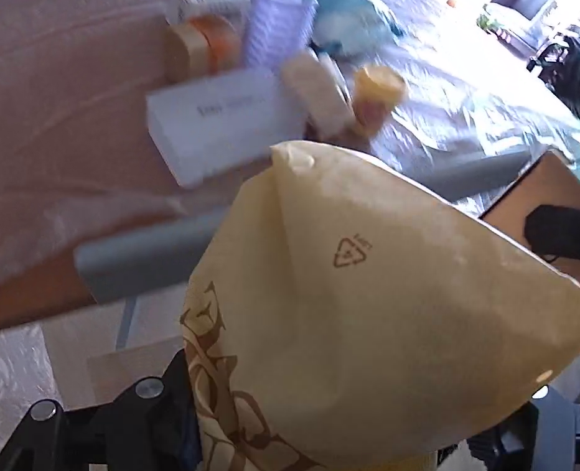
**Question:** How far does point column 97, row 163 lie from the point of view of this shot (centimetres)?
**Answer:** approx. 18.7 centimetres

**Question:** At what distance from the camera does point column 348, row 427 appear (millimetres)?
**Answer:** approx. 64 millimetres

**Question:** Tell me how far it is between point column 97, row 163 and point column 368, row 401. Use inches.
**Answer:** approx. 7.3 inches

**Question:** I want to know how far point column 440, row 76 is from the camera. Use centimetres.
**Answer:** approx. 31.6 centimetres

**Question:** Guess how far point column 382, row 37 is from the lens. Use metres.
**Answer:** approx. 0.281 metres

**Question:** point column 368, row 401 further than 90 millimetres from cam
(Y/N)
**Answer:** N

